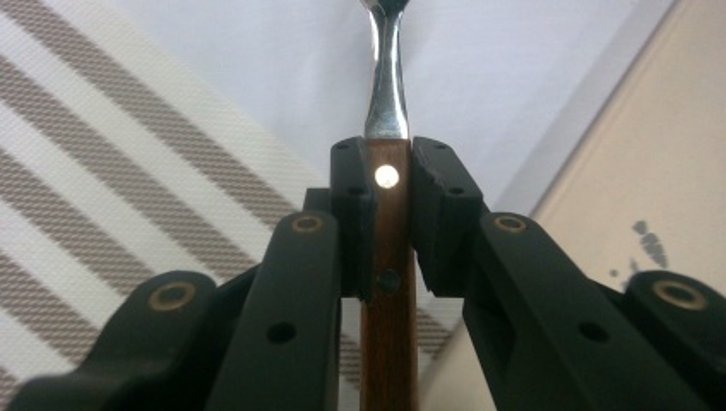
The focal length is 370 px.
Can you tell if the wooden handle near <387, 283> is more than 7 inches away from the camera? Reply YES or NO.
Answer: NO
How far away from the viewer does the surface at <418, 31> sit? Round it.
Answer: The camera is separated from the surface at <418, 31> by 6 inches.
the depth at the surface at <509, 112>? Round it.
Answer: Seen from the camera, the surface at <509, 112> lies at a depth of 6 inches.
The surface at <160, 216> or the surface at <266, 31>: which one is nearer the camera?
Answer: Out of the surface at <160, 216> and the surface at <266, 31>, closest to the camera is the surface at <160, 216>.
